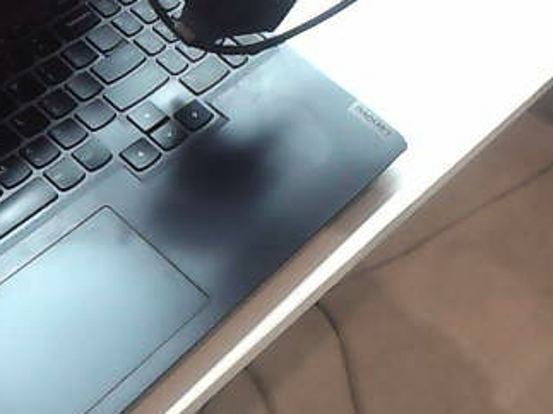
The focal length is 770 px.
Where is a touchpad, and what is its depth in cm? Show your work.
Pixel: (43, 346)
Edges: (12, 277), (112, 389)
Size in pixels = √((112 - 12)² + (389 - 277)²) = 150 px
Actual size ≈ 7.4 cm
Depth = focal length × actual size / size in pixels = 770 × 7.4 / 150 = 38.0 cm
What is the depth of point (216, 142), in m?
0.43
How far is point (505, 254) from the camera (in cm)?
140.3
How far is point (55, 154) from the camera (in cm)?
40.9
